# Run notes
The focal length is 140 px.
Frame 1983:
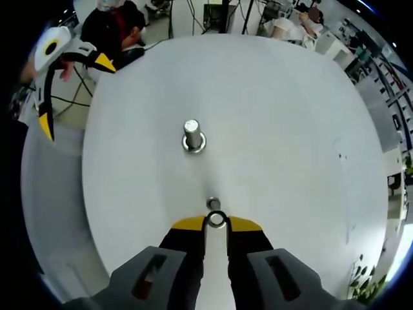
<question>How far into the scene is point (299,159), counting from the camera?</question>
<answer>8.6 inches</answer>
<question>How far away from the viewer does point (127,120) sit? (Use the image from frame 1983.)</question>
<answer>8.7 inches</answer>
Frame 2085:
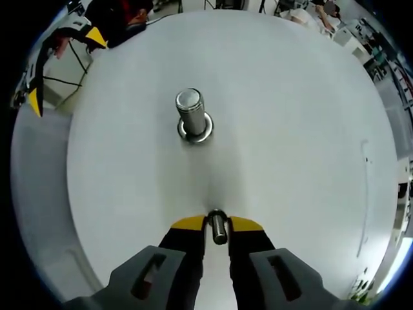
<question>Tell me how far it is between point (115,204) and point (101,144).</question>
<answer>3.4 inches</answer>
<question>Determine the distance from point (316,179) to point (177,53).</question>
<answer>11.1 inches</answer>
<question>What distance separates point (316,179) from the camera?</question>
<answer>5.6 inches</answer>
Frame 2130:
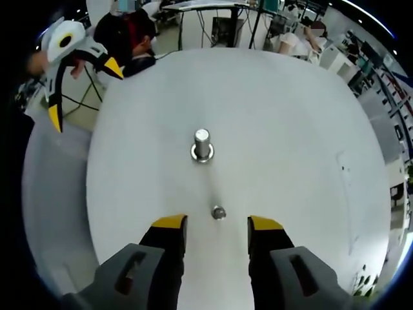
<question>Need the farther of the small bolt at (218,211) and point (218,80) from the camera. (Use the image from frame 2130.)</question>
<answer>Point (218,80)</answer>
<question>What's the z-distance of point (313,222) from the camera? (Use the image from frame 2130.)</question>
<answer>7.3 inches</answer>
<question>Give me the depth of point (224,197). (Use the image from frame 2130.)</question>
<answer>7.9 inches</answer>
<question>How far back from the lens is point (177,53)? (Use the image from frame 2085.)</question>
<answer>6.8 inches</answer>
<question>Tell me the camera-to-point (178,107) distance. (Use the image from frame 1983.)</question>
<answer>9.1 inches</answer>
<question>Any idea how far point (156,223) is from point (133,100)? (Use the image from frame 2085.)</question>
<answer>6.4 inches</answer>
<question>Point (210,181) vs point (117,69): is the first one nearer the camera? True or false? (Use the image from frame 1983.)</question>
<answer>True</answer>
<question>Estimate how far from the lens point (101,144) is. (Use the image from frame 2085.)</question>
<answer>5.8 inches</answer>
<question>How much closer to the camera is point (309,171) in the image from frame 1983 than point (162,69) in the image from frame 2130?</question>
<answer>3.6 inches</answer>
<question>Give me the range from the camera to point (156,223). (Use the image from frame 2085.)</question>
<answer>5.3 inches</answer>
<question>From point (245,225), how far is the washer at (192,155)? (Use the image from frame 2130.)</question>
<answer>5.4 inches</answer>
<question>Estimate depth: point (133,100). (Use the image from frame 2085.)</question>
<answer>6.2 inches</answer>
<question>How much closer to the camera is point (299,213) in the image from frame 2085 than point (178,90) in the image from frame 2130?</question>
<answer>5.4 inches</answer>
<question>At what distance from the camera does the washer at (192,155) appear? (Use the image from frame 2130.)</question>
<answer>8.2 inches</answer>
